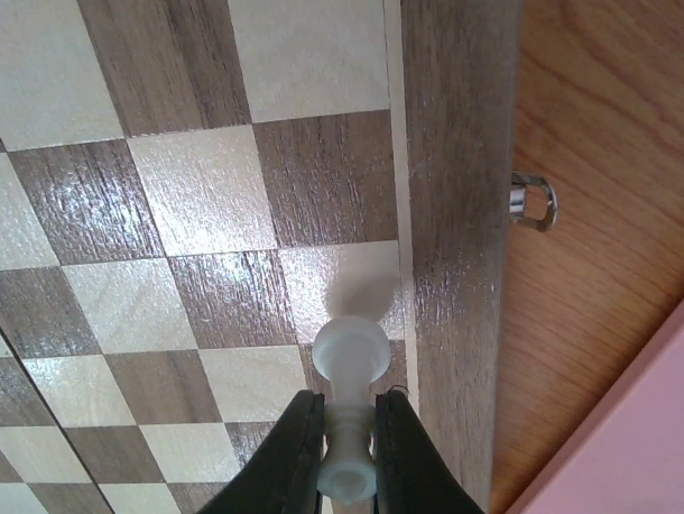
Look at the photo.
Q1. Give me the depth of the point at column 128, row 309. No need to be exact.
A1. Estimated at 12 centimeters.

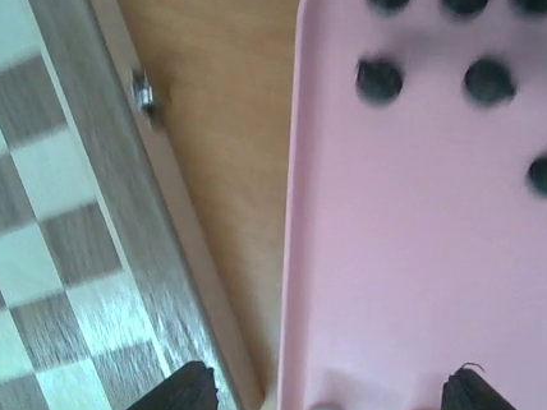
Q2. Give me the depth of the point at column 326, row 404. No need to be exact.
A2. Estimated at 22 centimeters.

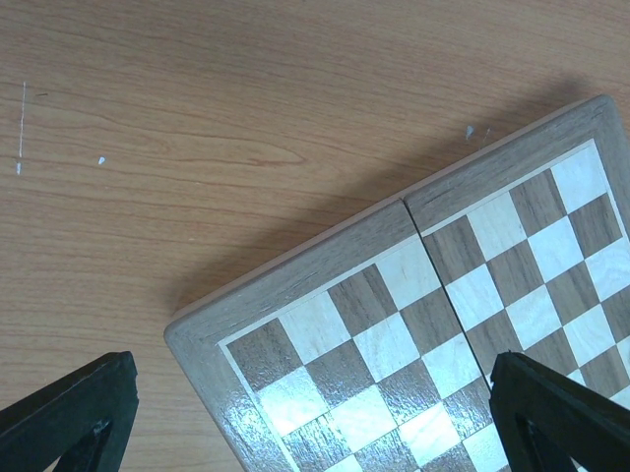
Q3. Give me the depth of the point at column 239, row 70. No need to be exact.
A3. Estimated at 21 centimeters.

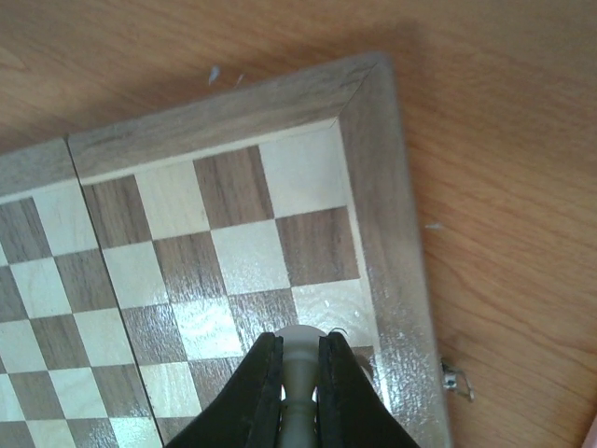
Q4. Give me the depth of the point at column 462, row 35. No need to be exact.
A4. Estimated at 14 centimeters.

